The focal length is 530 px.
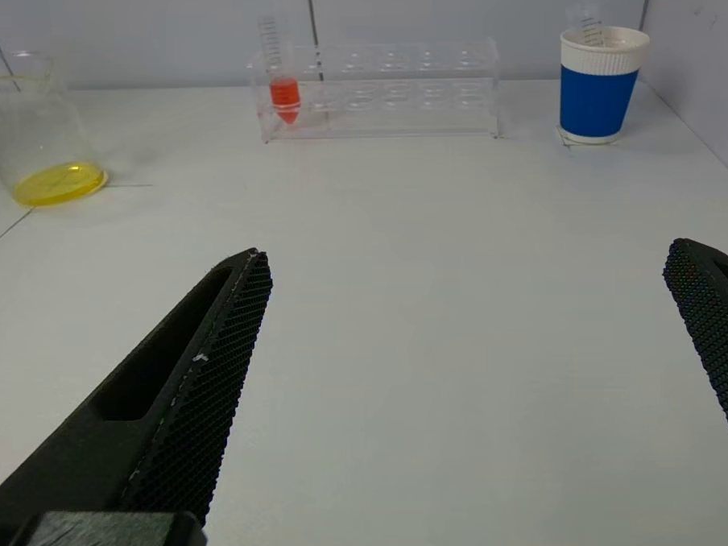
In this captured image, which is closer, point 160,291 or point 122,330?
point 122,330

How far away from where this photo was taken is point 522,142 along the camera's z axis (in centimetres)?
49.8

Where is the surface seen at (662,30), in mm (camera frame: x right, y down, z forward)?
(335, -274, 555)

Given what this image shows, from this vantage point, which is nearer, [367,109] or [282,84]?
[282,84]

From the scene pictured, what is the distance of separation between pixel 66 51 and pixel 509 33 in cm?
55.3

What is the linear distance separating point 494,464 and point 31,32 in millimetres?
758

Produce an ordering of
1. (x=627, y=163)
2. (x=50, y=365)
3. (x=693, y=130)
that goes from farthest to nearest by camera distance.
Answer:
(x=693, y=130)
(x=627, y=163)
(x=50, y=365)

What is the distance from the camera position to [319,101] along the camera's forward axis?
56.7cm

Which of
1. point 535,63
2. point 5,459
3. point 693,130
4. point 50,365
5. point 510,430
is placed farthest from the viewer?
point 535,63

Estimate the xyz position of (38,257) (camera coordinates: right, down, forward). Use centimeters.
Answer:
(-23.7, -1.1, 41.4)

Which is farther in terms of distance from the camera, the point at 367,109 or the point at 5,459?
the point at 367,109

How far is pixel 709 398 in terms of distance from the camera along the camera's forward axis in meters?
0.246

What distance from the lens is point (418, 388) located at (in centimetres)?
27.5

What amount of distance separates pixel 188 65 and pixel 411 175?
0.399 m

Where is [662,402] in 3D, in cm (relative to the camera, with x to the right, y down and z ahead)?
(15.1, 6.6, 24.8)

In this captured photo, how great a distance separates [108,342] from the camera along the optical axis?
13.01 inches

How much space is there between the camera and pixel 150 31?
0.681 m

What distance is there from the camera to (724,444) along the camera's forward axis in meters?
0.225

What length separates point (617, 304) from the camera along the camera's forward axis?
1.013 ft

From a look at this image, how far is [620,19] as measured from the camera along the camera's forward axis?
601 mm

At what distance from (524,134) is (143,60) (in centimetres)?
49.5

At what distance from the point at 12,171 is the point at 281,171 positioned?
8.39 inches

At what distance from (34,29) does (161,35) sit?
153 millimetres
